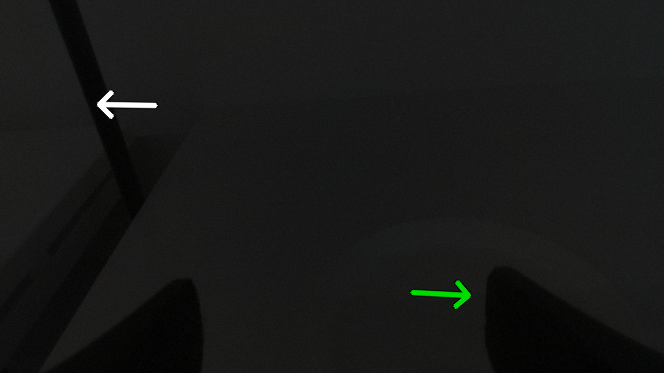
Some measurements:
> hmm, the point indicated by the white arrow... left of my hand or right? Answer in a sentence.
To reach the point indicated by the white arrow, the hand has to go left.
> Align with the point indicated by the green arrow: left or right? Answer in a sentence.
From the hand's current position, the point indicated by the green arrow is to the right.
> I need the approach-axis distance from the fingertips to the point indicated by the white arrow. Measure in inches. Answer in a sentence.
Projected onto the approach axis, the distance from the fingertips to the point indicated by the white arrow comes to 11.4in.
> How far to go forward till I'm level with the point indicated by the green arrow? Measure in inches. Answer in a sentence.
Depth-wise, along the approach, the point indicated by the green arrow lies in front of the fingers by 6.4in.
